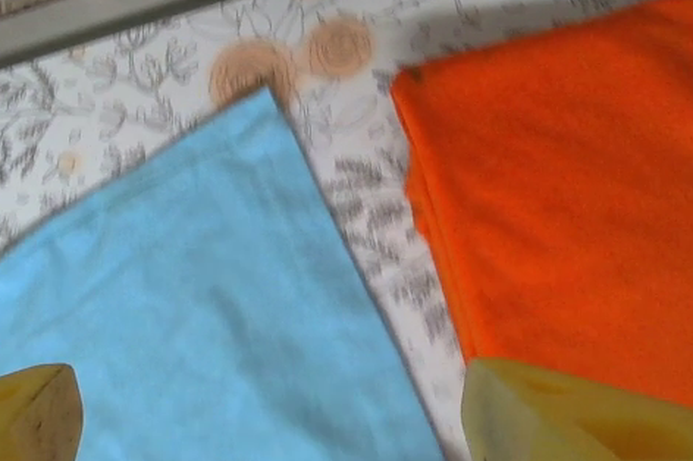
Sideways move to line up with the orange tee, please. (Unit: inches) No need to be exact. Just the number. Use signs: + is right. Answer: 4
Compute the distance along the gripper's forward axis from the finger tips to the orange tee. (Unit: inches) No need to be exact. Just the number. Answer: 4
